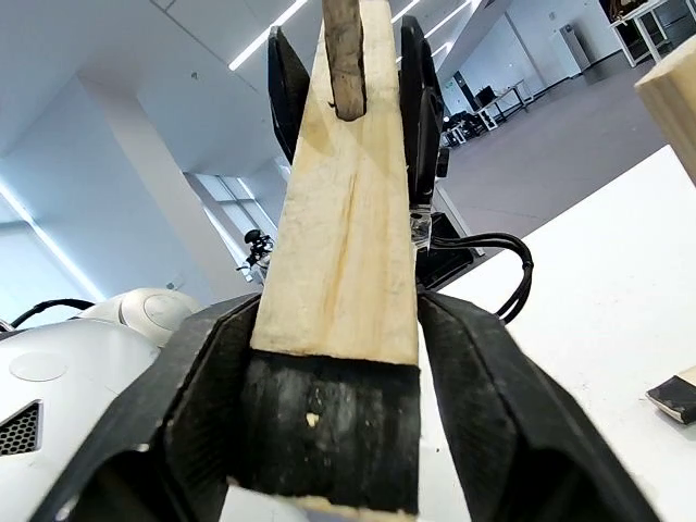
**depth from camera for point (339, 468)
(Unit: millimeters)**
roughly 69mm

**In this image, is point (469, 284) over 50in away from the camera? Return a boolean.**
false

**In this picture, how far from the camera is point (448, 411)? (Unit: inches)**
roughly 3in

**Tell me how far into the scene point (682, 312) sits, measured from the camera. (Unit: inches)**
roughly 12in

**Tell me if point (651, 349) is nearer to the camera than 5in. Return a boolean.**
false

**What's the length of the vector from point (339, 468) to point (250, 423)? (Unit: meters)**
roughly 0.02m

